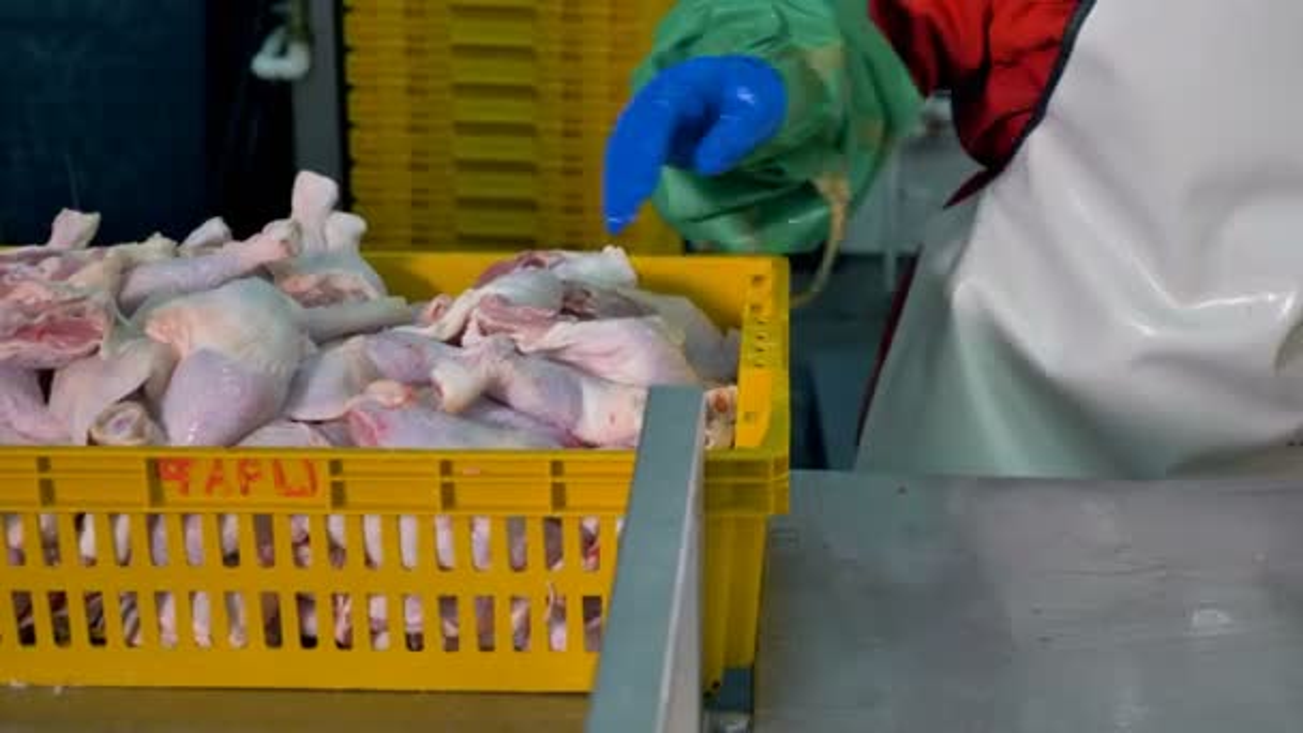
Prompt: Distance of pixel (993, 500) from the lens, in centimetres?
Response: 199.1 centimetres.

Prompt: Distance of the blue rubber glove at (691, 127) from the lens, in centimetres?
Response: 198.2 centimetres.

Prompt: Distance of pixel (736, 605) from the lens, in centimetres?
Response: 173.4 centimetres.

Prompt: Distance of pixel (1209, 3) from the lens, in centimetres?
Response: 222.0 centimetres.

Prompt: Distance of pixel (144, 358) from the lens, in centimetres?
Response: 179.9 centimetres.

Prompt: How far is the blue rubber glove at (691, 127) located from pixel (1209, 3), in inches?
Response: 21.0 inches.

